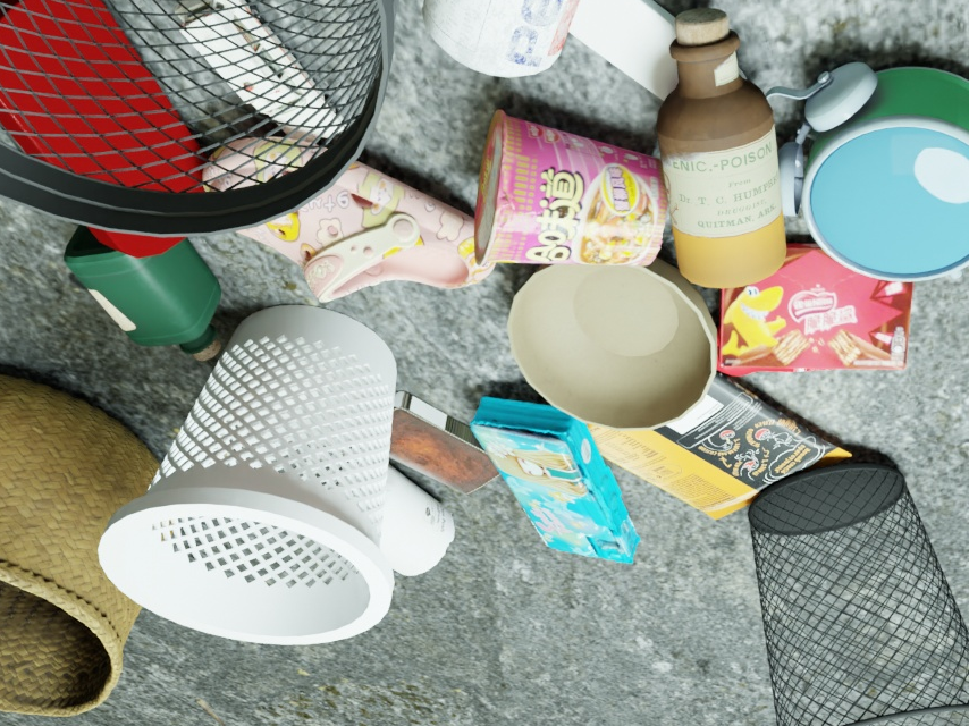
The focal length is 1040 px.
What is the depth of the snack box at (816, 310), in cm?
73.6
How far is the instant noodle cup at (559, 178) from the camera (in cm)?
65.7
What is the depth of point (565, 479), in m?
0.891
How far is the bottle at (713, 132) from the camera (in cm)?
60.8
